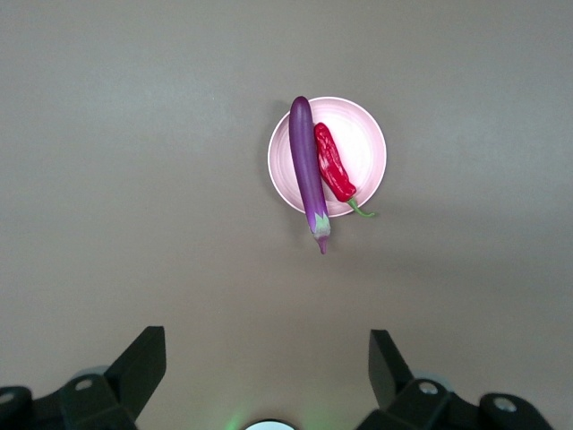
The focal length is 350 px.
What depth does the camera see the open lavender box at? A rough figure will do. not in view
What depth would a depth sensor at the camera report for the pink plate? A rough figure will do. 594 mm
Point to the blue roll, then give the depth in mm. not in this picture
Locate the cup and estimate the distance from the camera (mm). not found
